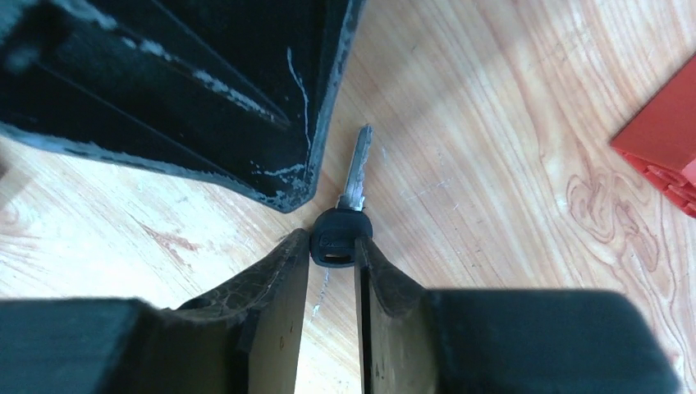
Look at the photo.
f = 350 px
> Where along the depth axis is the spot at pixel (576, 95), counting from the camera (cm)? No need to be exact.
approximately 14 centimeters
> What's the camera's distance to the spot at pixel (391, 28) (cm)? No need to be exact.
approximately 12 centimeters
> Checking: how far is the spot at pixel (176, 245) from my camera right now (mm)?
approximately 149 millimeters
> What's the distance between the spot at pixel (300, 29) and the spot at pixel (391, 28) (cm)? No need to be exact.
approximately 7 centimeters
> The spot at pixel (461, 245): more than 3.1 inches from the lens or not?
yes
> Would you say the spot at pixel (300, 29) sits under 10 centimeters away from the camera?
yes
